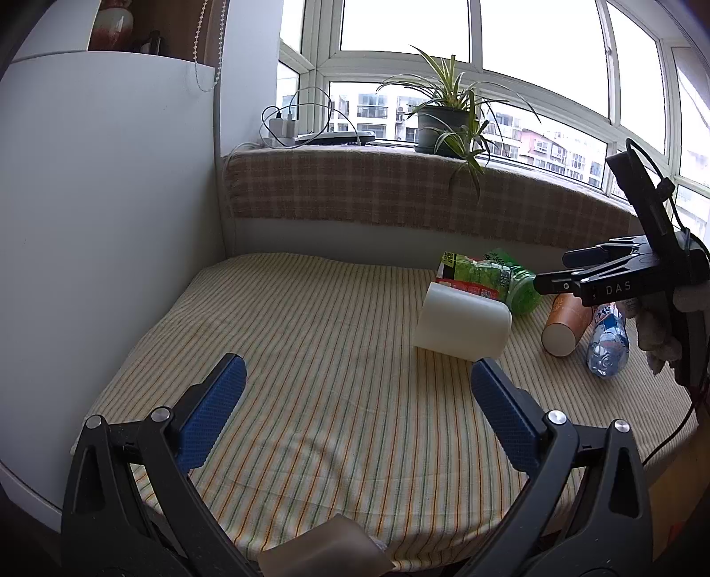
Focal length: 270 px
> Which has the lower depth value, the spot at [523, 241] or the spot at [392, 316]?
The spot at [392, 316].
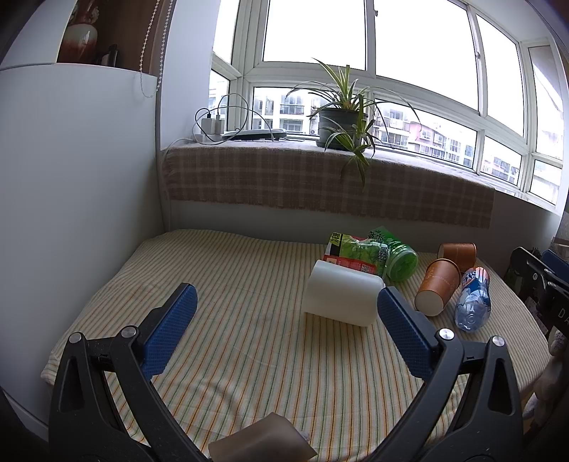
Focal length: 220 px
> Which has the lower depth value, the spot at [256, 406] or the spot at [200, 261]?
The spot at [256, 406].
